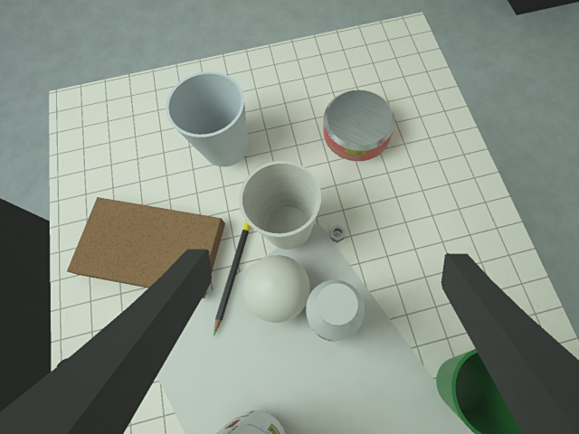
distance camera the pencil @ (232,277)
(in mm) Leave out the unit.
402
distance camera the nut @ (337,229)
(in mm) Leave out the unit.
412
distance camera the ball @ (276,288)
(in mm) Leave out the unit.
335
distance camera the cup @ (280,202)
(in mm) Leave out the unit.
418
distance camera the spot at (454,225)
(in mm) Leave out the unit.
409
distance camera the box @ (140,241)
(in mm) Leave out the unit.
411
